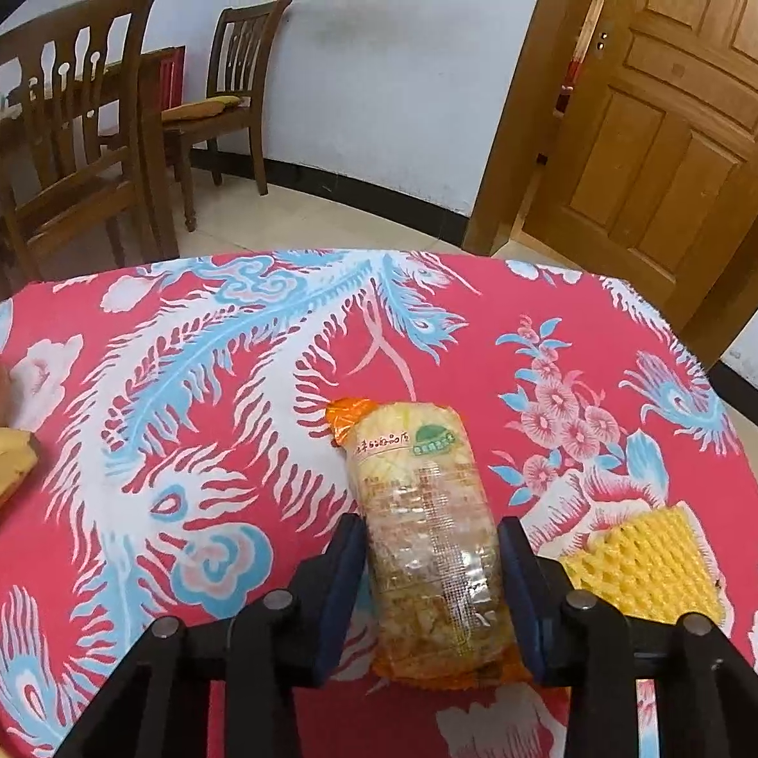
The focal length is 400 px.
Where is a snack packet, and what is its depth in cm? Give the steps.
Pixel: (422, 532)
Edges: (370, 551), (496, 528)
Apparent size = √((496 − 370)² + (551 − 528)²) = 128 px
Actual size ≈ 3.8 cm
Depth = focal length × actual size ÷ apparent size = 400 × 3.8 ÷ 128 = 11.9 cm
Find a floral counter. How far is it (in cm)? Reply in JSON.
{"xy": [213, 385], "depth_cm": 15.0}
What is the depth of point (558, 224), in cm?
136.9
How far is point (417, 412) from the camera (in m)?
0.133
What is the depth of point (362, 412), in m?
0.150
